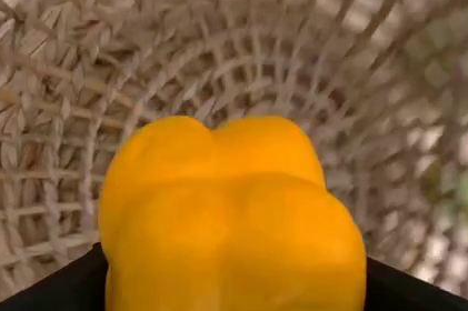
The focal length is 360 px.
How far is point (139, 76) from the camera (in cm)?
23.8
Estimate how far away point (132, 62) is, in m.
0.236
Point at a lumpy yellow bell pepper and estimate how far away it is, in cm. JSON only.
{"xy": [234, 254], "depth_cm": 7.4}
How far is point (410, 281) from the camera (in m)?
0.079
